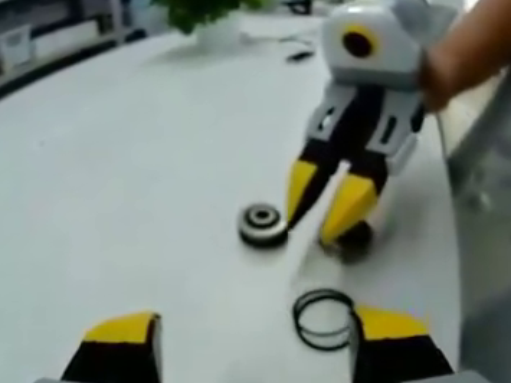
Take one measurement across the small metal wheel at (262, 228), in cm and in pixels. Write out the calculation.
True span ≈ 3.8 cm
Edges: (262, 203), (262, 248)
Span in pixels = 248 − 203 = 45 px
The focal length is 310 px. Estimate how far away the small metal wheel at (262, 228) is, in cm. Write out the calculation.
Depth = focal length × true span ÷ span in pixels = 310 × 3.8 ÷ 45 = 26.2 cm
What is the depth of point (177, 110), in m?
0.502
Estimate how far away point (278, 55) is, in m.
0.808
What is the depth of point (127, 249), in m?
0.245
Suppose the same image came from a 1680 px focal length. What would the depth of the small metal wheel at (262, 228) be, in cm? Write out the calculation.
Depth = focal length × true span ÷ span in pixels = 1680 × 3.8 ÷ 45 = 141.9 cm
